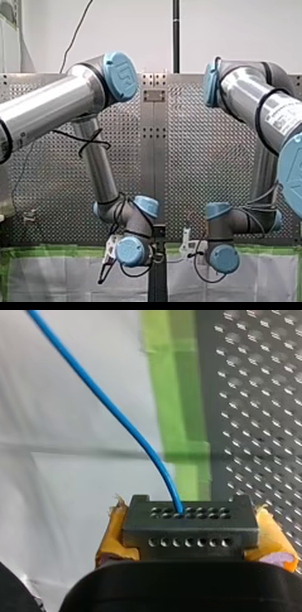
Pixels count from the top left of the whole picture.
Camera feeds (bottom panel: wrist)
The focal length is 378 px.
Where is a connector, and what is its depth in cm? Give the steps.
Position in the image: (190, 528)
Endpoints: (123, 527), (257, 527)
Size in the image = 257 - 123 = 134 px
Physical size ≈ 4.0 cm
Depth = focal length × physical size / size in the image = 378 × 4.0 / 134 = 11.3 cm
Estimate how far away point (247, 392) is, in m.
0.36
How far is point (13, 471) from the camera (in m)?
0.51
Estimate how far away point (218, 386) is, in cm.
36.1
